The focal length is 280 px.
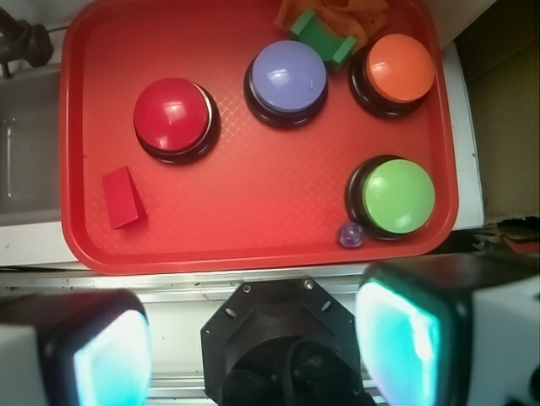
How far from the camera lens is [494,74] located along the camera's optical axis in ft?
0.90

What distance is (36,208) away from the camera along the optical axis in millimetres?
290

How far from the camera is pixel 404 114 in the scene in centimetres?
29.0

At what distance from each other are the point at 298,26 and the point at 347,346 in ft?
1.01

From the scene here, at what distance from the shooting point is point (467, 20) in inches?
9.82

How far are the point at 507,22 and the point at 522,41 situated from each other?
0.094ft

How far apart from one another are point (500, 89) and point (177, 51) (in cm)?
35.2

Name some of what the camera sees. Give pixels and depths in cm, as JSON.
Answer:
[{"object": "red button", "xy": [171, 117], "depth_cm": 25.4}, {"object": "small red wedge block", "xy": [123, 197], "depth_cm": 27.3}]

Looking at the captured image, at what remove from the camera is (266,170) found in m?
0.29

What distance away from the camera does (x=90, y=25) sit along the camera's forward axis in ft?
0.96

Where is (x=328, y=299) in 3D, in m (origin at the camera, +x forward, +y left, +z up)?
(0.267, -0.069, -0.089)

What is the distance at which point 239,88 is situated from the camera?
0.969ft

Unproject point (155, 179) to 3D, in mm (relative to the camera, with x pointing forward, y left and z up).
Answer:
(289, 105, 28)

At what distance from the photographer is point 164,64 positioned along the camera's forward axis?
29.5 centimetres

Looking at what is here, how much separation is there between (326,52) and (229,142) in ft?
0.44
